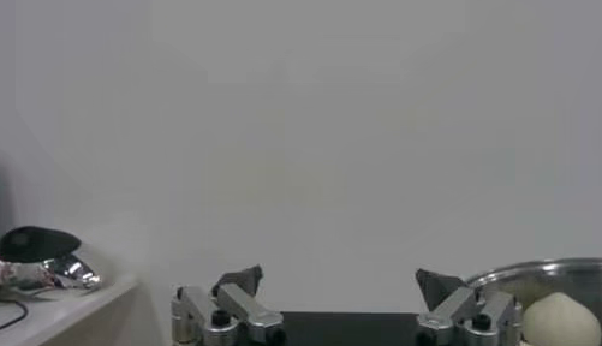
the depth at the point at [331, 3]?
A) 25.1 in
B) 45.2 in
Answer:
A
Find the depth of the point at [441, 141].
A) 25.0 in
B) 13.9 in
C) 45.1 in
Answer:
A
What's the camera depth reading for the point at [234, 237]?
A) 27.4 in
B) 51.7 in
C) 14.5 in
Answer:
A
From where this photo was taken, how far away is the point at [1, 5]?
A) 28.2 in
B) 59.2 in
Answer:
A
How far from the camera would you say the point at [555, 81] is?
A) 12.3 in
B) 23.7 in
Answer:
B
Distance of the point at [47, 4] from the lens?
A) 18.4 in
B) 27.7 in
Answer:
B
